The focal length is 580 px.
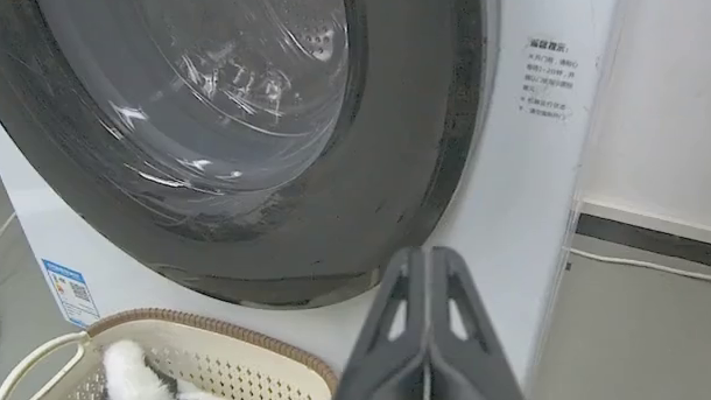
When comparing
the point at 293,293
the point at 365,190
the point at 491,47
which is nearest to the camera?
the point at 491,47

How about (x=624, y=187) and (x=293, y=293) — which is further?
(x=624, y=187)

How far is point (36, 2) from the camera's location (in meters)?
0.513

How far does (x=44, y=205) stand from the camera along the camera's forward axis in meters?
0.668

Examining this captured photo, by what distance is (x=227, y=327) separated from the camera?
60.1cm

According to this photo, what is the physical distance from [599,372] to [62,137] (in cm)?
68.2

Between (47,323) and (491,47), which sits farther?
(47,323)

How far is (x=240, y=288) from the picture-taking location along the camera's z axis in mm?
502

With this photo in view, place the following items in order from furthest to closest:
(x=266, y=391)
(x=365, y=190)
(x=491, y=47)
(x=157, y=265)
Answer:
(x=266, y=391) > (x=157, y=265) > (x=365, y=190) > (x=491, y=47)

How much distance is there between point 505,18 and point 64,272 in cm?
62.5

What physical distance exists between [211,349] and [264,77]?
0.305m

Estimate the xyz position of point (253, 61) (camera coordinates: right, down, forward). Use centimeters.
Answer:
(-8.2, -11.3, 48.5)

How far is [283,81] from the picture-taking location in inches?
18.81

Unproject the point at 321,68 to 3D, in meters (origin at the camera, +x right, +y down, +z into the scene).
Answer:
(-0.025, -0.101, 0.452)

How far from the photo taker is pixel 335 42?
1.427 ft

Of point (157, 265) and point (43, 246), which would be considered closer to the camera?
point (157, 265)

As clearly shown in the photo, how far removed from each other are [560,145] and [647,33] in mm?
552

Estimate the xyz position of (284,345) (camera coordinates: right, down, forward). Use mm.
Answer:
(-70, 145, 575)

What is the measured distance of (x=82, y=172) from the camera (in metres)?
0.542

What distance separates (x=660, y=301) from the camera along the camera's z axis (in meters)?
0.842

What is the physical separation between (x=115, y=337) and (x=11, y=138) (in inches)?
8.80

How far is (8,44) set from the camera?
1.708 feet

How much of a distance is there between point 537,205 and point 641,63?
55.3 centimetres
